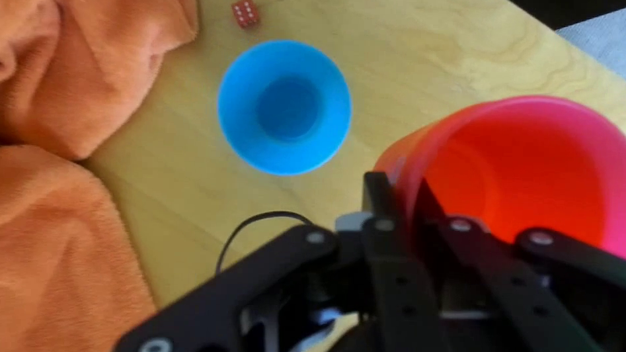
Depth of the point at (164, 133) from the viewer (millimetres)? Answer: Approximately 358 mm.
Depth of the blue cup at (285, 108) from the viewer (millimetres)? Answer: Approximately 355 mm.
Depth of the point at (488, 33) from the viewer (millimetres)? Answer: Approximately 351 mm.
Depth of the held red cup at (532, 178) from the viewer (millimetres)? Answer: Approximately 204 mm.
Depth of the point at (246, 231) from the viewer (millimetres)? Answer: Approximately 369 mm.
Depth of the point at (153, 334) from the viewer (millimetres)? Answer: Approximately 88 mm.
